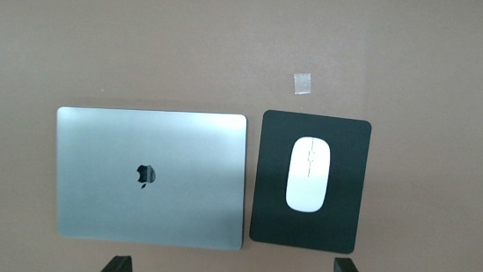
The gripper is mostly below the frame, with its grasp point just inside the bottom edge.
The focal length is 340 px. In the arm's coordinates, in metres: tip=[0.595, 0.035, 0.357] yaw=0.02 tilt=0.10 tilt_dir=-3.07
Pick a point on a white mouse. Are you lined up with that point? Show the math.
White mouse: at (308, 176)
Going straight down, the gripper lands at: (271, 155)
Error right in the image ≈ 0.054 m
Error up in the image ≈ -0.033 m
Image right, in the arm's axes = (cos(yaw), sin(yaw)) = (cos(0.02), sin(0.02)) = (1.000, 0.020)
Image up, in the arm's axes = (-sin(yaw), cos(yaw)) = (-0.020, 1.000)
Move = error right · image right + error up · image up = 0.054 · (1.000, 0.020) + (-0.033) · (-0.020, 1.000) = (0.055, -0.032) m
Target = tip + move = (0.595, 0.035) + (0.055, -0.032) = (0.650, 0.003) m
Distance to move = √(0.055² + (-0.032)²) = 0.064 m
Lined up (within 0.02 m)? 0.064 ≥ 0.02, so no
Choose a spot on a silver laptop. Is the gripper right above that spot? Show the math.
Silver laptop: at (145, 176)
Going straight down, the gripper lands at: (271, 155)
Error right in the image ≈ -0.197 m
Error up in the image ≈ -0.030 m
Image right, in the arm's axes = (cos(yaw), sin(yaw)) = (cos(0.02), sin(0.02)) = (1.000, 0.020)
Image up, in the arm's axes = (-sin(yaw), cos(yaw)) = (-0.020, 1.000)
Move = error right · image right + error up · image up = -0.197 · (1.000, 0.020) + (-0.030) · (-0.020, 1.000) = (-0.196, -0.034) m
Target = tip + move = (0.595, 0.035) + (-0.196, -0.034) = (0.399, 0.001) m
Distance to move = √((-0.196)² + (-0.034)²) = 0.199 m
Lined up (within 0.02 m)? 0.199 ≥ 0.02, so no
